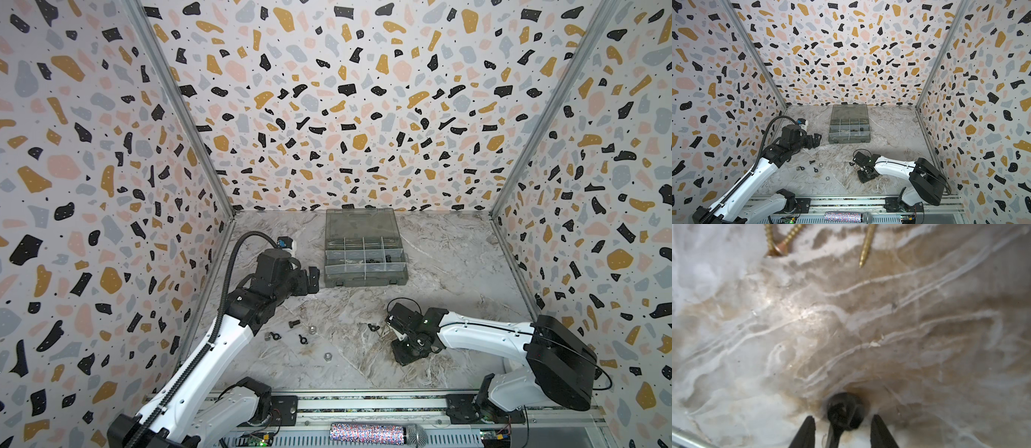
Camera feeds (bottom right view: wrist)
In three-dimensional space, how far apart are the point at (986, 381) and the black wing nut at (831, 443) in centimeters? 8.3 cm
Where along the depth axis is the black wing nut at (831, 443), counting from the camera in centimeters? 9.7 cm
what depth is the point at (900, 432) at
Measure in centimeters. 10.2 cm
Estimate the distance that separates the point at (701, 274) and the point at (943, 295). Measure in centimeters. 11.1 cm
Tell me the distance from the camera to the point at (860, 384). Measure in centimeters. 9.3 cm
